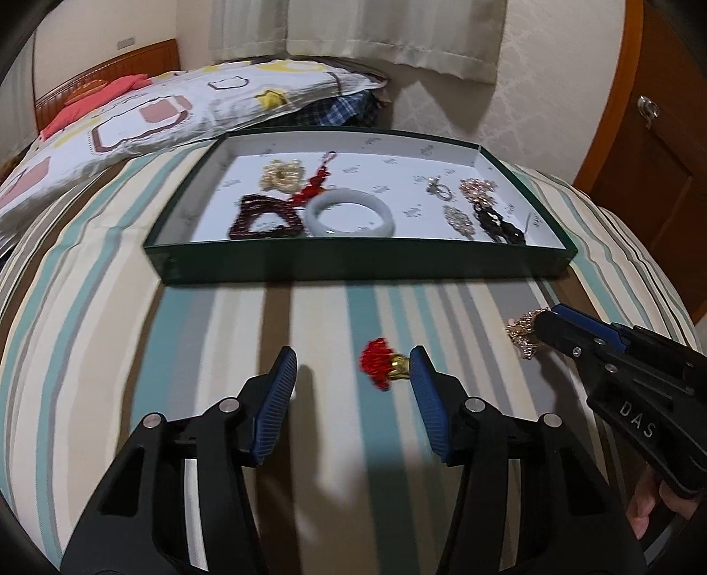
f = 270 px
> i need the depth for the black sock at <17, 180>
No black sock visible
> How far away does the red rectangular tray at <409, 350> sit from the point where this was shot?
Not visible
